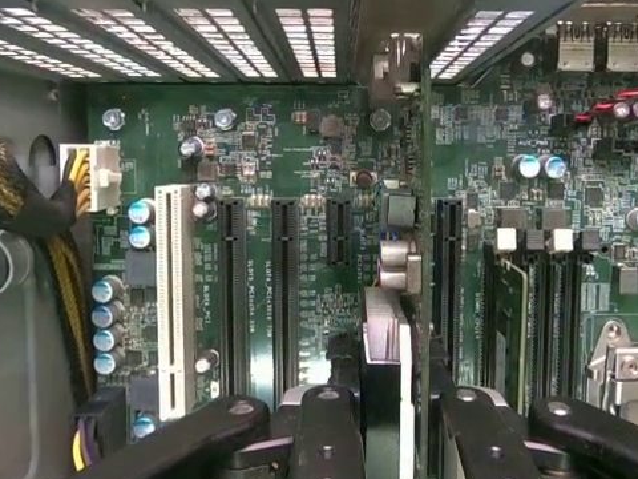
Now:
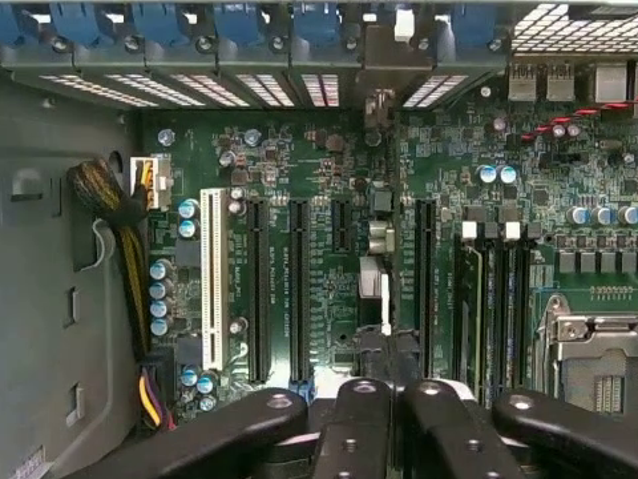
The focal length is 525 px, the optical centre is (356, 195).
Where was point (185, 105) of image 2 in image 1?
[134, 76]
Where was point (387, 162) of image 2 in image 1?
[398, 152]
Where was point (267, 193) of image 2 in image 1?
[244, 191]
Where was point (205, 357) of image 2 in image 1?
[162, 403]
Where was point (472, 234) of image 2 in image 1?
[511, 245]
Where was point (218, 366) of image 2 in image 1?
[180, 415]
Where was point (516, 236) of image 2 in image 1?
[567, 247]
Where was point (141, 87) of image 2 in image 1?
[49, 38]
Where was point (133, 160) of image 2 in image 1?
[63, 147]
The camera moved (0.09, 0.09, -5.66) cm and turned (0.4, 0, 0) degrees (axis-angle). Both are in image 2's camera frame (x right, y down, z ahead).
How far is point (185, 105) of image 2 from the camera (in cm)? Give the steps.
Same point in image 1: (134, 76)
Lens distortion: small
Corrected for the turn = (134, 76) rotated by (-0.4, 0, 0) degrees = (134, 80)
Parallax in x = 134 − 185 = -51 px
Pixels from centre = 134 − 356 = -222 px
Depth = (focal length × move right − pixels from centre × move ahead) ÷ parallax = (525 × 0.09 − (-222) × (-5.66)) ÷ (-51) = (47.25 − 1256.52) ÷ (-51) = -1209.27 ÷ (-51) = 23.7 cm
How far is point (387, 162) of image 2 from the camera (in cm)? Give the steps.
Same point in image 1: (398, 152)
Lens distortion: small
Corrected for the turn = (398, 152) rotated by (-0.4, 0, 0) degrees = (398, 156)
Parallax in x = 398 − 387 = 11 px
Pixels from centre = 398 − 356 = 42 px
Depth = (focal length × move right − pixels from centre × move ahead) ÷ parallax = (525 × 0.09 − 42 × (-5.66)) ÷ 11 = (47.25 − (-237.72)) ÷ 11 = 284.97 ÷ 11 = 25.9 cm
